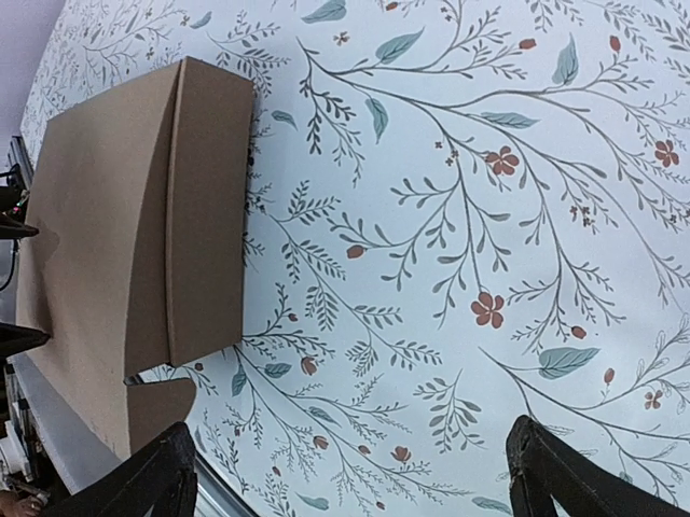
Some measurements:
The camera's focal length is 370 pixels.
Operator: What translation of the gripper, in its own frame, lands the fingertips on the box located at x=130, y=269? Give it in millimetres. Use signs: + is left and up and forward.
Robot: [114, 9, 90]
